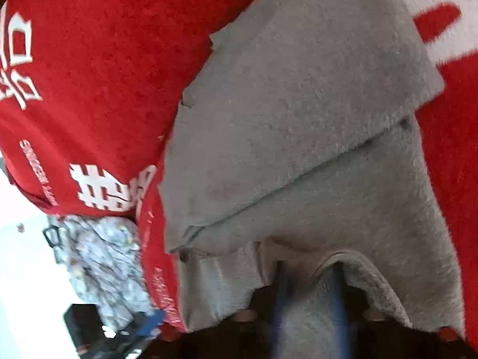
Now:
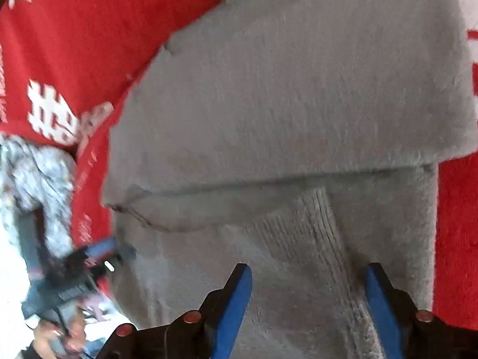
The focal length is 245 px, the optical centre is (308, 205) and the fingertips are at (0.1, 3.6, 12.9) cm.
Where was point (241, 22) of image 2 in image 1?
[230, 61]
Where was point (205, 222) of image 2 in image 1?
[250, 236]
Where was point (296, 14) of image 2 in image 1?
[265, 38]
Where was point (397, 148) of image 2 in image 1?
[368, 118]
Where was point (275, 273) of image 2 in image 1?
[309, 262]
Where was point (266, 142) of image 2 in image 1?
[274, 153]
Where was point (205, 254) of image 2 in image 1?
[254, 265]
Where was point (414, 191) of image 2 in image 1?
[397, 150]
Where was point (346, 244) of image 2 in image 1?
[360, 221]
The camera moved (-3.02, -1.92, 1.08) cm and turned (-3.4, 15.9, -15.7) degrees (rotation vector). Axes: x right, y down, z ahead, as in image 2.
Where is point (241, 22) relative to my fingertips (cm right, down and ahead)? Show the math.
Same point in image 1: (230, 61)
Lens distortion: too large to triangulate
Depth by eye ≈ 18.1 cm
Right of the camera ≈ -6.4 cm
Down from the camera ≈ -17.6 cm
Offset = (right, down, depth) − fingertips = (-6.4, -17.6, 18.1) − (0.1, 3.6, 12.9) = (-6.5, -21.2, 5.2) cm
Would the fingertips close on that exact spot? no
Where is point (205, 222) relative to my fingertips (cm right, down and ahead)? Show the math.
Same point in image 1: (250, 236)
Lens distortion: too large to triangulate
Depth by eye ≈ 17.9 cm
Right of the camera ≈ -8.0 cm
Down from the camera ≈ 1.4 cm
Offset = (right, down, depth) − fingertips = (-8.0, 1.4, 17.9) − (0.1, 3.6, 12.9) = (-8.1, -2.2, 5.0) cm
Would the fingertips close on that exact spot? no
